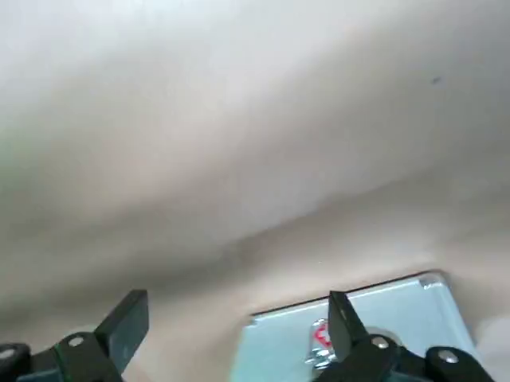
[request] What left/right and up/down correction puts the box at [390, 314] dead ahead of the jaws? [cm]
[reply] It needs 13.9 cm right and 8.6 cm down.
[request] How far forward along the tool axis does the box at [390, 314] sit relative to the gripper's fingertips? [cm]
[reply] The box at [390, 314]: 14.1 cm.
